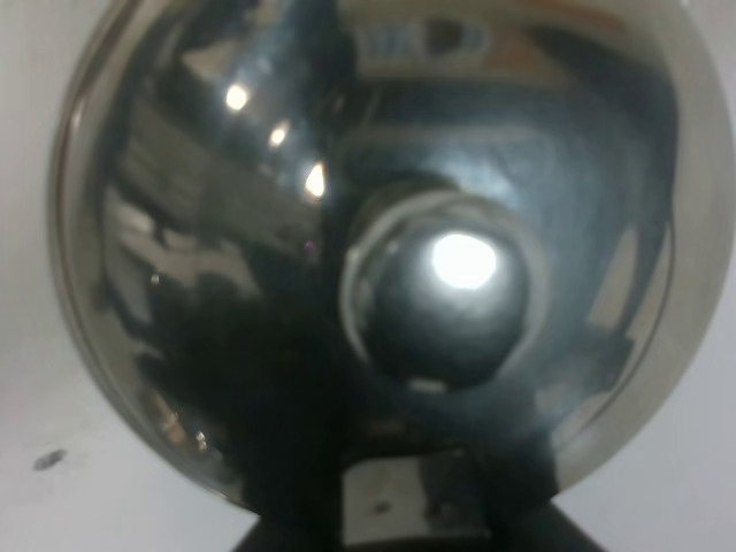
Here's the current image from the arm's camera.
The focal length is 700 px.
<question>How far is the spot at pixel (6, 451) to the spot at pixel (1, 481)? I need it in centimetres. Digits only.</question>
<answer>1.5</answer>
<question>Find the distance between the spot at pixel (6, 451) and the camera. I need it in centimetres. Digits only.</question>
<answer>23.3</answer>
<question>Estimate the camera's range to the spot at pixel (1, 481). I need it in centimetres. Digits only.</question>
<answer>24.0</answer>
